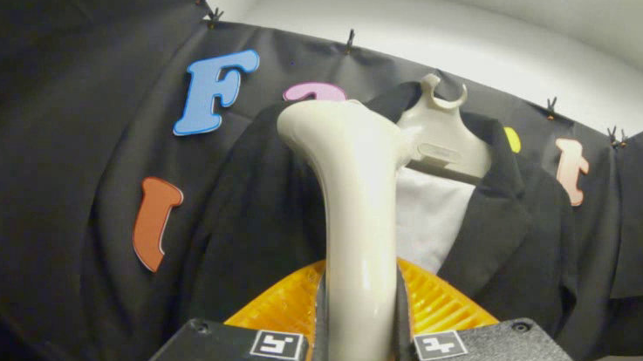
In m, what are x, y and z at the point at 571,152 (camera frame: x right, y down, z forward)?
(0.842, -0.087, 0.692)

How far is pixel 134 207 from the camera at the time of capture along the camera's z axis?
0.68 metres

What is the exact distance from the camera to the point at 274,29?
0.91 metres

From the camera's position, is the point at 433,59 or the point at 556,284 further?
the point at 433,59

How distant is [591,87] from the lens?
101.9 centimetres

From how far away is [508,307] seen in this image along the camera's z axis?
0.610 feet

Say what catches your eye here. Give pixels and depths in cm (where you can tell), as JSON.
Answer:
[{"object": "jacket", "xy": [254, 212], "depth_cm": 22.7}, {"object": "white shirt", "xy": [429, 216], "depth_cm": 23.0}, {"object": "hanger", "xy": [444, 130]}, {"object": "steamer", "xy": [354, 247], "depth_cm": 11.3}]

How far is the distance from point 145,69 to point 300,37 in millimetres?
552

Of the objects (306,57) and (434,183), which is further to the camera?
(306,57)

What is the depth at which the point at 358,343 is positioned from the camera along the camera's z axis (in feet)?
0.30

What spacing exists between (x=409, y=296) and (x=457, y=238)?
0.13 metres

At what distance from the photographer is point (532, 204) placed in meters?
0.23

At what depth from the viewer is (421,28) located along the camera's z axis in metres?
1.35

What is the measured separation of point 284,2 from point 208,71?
1362 millimetres

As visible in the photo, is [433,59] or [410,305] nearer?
[410,305]

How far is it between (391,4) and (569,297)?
76.97 inches

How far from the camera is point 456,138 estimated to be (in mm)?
279

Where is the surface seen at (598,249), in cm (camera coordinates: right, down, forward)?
(91.5, 31.7, 59.9)
